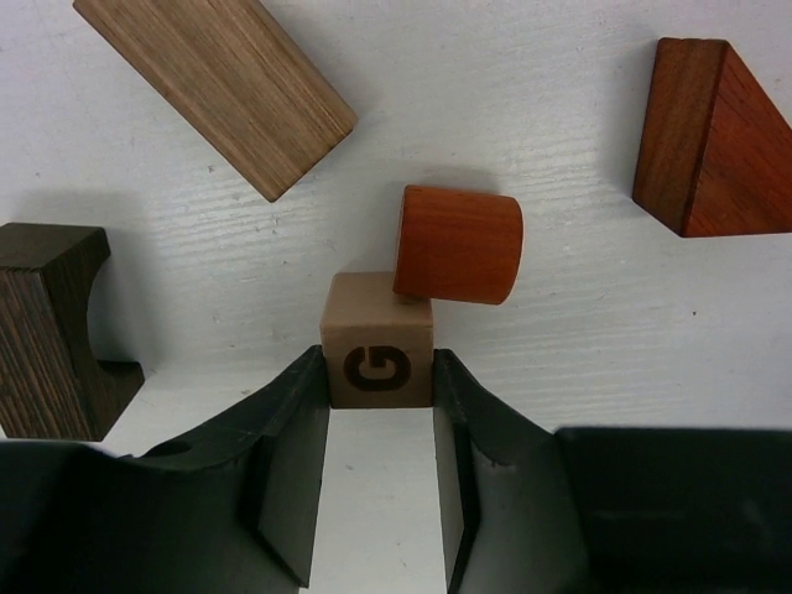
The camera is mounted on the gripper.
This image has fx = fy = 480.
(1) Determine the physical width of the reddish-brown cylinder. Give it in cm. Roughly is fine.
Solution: 3 cm
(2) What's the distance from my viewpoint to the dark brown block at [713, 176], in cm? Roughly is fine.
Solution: 11 cm
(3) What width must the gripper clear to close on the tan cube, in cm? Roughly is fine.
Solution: 3 cm
